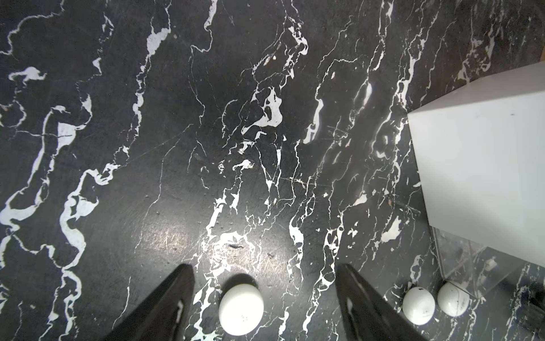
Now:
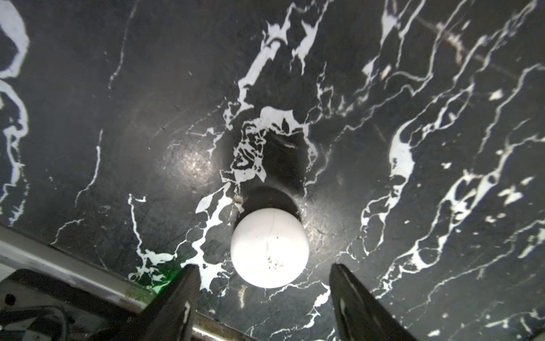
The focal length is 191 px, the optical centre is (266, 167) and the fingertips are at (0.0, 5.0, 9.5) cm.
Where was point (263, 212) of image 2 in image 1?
[233, 289]
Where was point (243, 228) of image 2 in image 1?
[224, 303]
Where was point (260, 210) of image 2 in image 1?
[231, 289]
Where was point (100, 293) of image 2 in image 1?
out of view
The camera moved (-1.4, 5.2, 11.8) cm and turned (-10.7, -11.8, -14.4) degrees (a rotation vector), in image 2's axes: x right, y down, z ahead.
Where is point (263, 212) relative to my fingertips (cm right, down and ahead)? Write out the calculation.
Same point in image 1: (233, 289)
Lens distortion: small, but non-square pixels can throw off triangulation
Depth by eye ≈ 11.6 cm
Right of the camera = (x − centre x) × depth ÷ focal length = (263 − 266) × 11.6 ÷ 191 = -0.2 cm
Down from the camera = (y − centre y) × depth ÷ focal length = (212 − 167) × 11.6 ÷ 191 = 2.7 cm
Offset = (right, down, depth) − fingertips = (-0.2, 2.7, 11.6) − (0.0, 5.0, 9.5) = (-0.2, -2.3, 2.1) cm
Between the fingers? no
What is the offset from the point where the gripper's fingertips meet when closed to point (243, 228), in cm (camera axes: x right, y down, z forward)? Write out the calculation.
Same point in image 1: (224, 303)
Lens distortion: small, but non-square pixels can throw off triangulation
Depth by eye ≈ 11.5 cm
Right of the camera ≈ -1.4 cm
Down from the camera ≈ 3.5 cm
Offset = (right, down, depth) − fingertips = (-1.4, 3.5, 11.5) − (0.0, 5.0, 9.5) = (-1.4, -1.5, 2.0) cm
Between the fingers? no
